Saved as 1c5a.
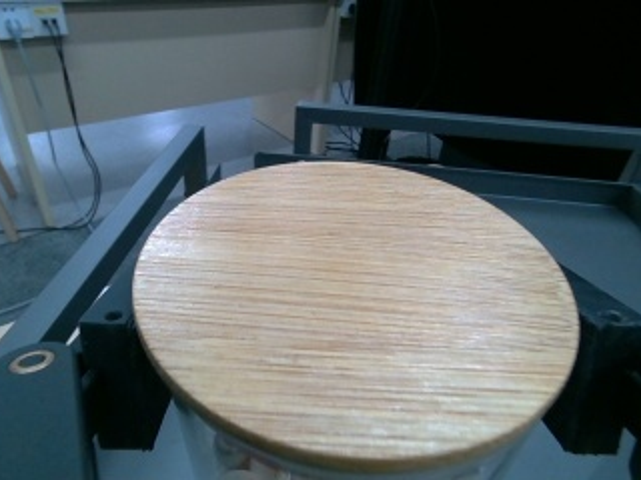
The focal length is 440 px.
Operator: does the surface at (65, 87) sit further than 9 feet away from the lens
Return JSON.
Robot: {"answer": false}
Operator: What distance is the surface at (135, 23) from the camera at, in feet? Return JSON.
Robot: {"answer_ft": 4.3}
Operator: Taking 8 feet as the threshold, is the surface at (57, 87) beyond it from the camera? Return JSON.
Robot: {"answer": false}
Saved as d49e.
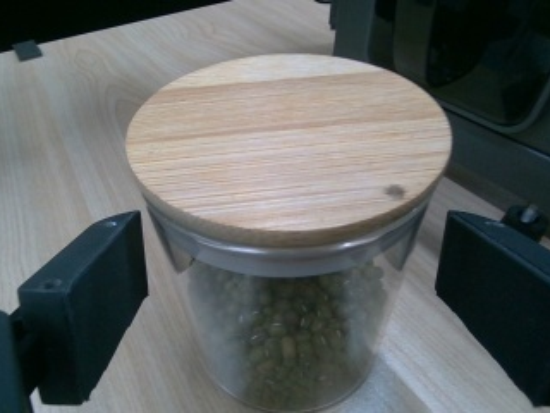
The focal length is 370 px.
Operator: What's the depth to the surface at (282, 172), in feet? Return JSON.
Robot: {"answer_ft": 0.3}
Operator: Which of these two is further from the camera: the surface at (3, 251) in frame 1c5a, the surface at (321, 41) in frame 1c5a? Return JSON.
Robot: {"answer": "surface at (321, 41) in frame 1c5a"}
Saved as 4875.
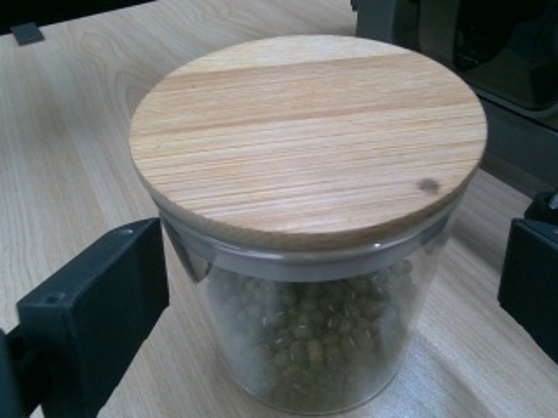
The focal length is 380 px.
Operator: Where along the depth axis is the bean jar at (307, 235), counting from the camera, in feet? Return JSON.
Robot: {"answer_ft": 0.2}
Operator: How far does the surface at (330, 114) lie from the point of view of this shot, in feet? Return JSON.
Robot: {"answer_ft": 0.3}
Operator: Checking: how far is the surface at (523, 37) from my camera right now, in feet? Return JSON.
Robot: {"answer_ft": 0.5}
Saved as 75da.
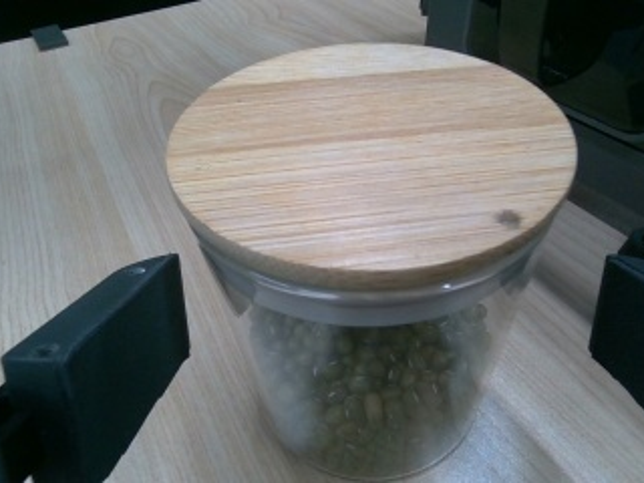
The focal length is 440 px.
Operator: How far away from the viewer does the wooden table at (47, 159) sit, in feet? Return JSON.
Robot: {"answer_ft": 0.9}
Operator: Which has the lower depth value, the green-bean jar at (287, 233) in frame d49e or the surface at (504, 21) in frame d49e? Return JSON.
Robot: {"answer": "green-bean jar at (287, 233) in frame d49e"}
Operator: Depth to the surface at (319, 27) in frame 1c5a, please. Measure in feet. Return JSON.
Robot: {"answer_ft": 5.4}
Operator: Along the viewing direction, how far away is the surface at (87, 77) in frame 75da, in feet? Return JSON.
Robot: {"answer_ft": 1.1}
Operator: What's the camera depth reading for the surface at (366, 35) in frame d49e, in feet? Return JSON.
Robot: {"answer_ft": 0.7}
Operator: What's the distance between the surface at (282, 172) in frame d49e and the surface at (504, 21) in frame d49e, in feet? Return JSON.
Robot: {"answer_ft": 0.5}
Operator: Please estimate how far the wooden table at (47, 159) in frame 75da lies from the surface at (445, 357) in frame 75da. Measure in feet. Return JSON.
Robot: {"answer_ft": 0.9}
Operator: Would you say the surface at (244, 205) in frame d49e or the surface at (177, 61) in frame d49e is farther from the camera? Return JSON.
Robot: {"answer": "surface at (177, 61) in frame d49e"}
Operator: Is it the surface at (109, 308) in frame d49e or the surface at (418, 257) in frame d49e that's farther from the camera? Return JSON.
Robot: {"answer": "surface at (418, 257) in frame d49e"}
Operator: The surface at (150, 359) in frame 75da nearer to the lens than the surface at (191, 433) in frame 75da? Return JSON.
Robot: {"answer": true}
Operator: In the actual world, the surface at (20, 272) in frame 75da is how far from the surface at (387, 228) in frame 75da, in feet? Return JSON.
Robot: {"answer_ft": 0.7}
